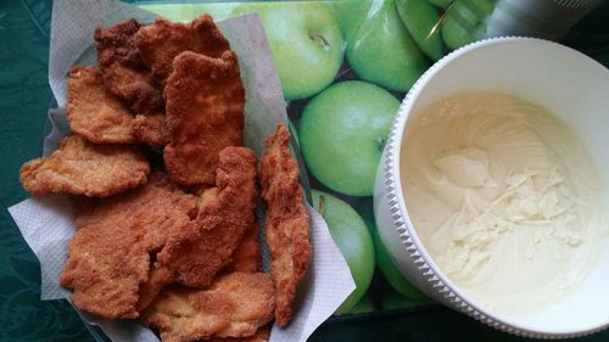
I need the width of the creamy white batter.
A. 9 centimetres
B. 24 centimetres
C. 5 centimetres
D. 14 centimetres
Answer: D
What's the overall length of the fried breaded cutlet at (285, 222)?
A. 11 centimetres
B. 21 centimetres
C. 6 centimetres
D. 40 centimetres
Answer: A
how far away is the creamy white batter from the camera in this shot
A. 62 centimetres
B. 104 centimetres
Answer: A
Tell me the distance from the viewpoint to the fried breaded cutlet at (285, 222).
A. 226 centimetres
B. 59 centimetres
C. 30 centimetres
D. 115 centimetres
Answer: B
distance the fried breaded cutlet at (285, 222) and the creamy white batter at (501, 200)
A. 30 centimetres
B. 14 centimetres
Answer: B
